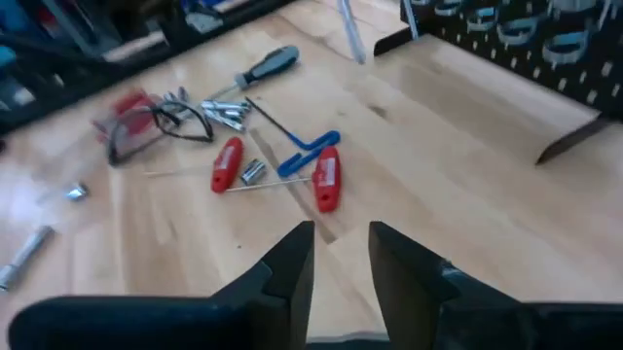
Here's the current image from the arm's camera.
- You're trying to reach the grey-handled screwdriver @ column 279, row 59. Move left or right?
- Left.
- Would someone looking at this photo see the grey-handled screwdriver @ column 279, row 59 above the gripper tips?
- Yes.
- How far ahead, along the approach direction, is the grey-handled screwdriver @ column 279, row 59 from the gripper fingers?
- 15.1 inches in the pointing direction.
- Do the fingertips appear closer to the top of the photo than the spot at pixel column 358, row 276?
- Yes.
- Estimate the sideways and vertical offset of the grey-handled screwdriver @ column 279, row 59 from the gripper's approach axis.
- It's 2.3 inches left and 2.2 inches up in the gripper's frame.
